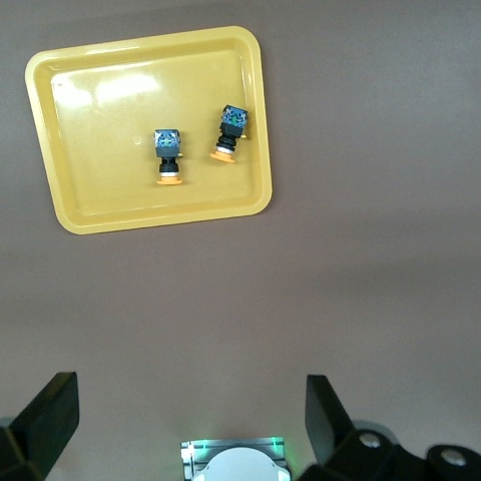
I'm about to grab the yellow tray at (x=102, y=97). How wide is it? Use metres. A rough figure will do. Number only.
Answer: 0.34
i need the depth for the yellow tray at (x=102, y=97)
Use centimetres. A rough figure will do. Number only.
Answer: 58
